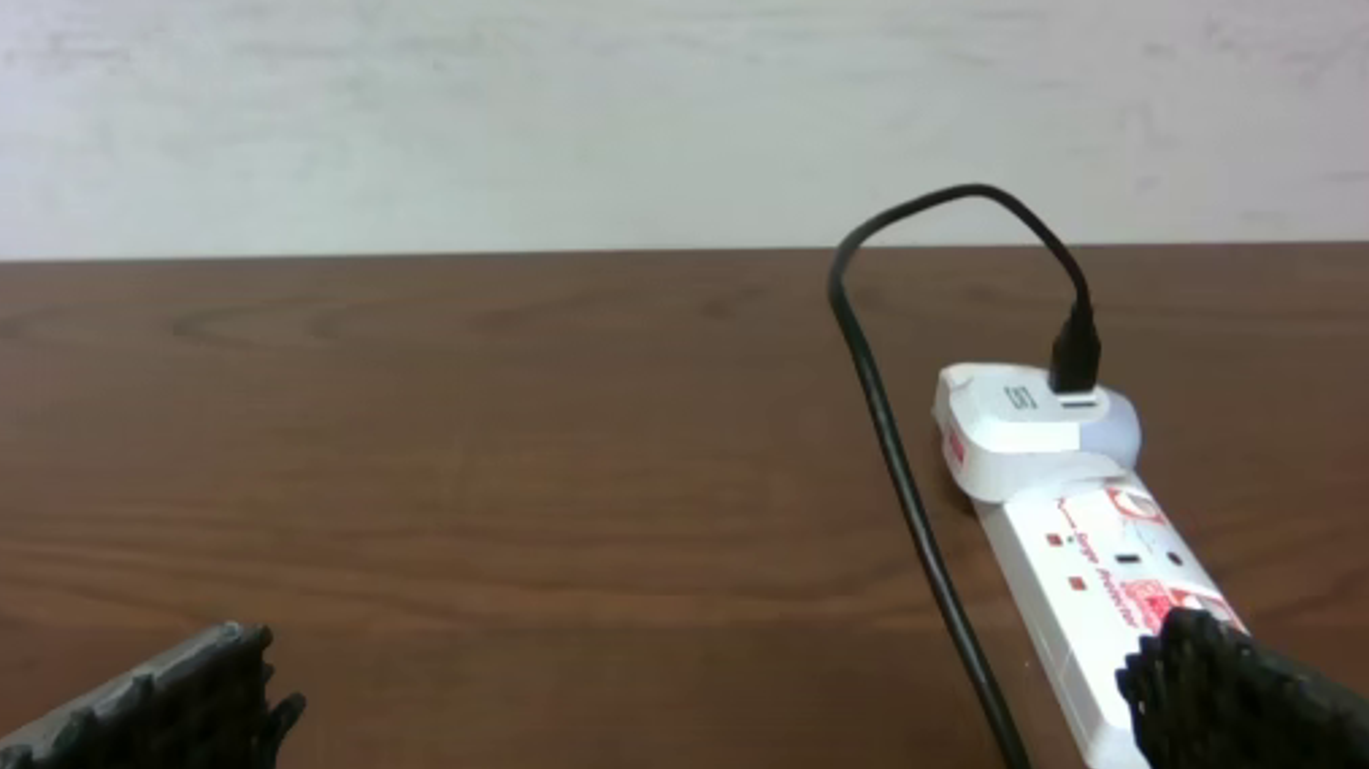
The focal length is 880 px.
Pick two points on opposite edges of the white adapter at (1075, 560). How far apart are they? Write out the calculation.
True size ≈ 6.4 cm
Edge pixels: (1014, 589), (1163, 519)
Size in the image = √((1163 - 1014)² + (589 - 519)²) = 165 px
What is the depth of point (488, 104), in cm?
55.9
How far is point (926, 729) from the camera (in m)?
0.280
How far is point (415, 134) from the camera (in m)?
0.568
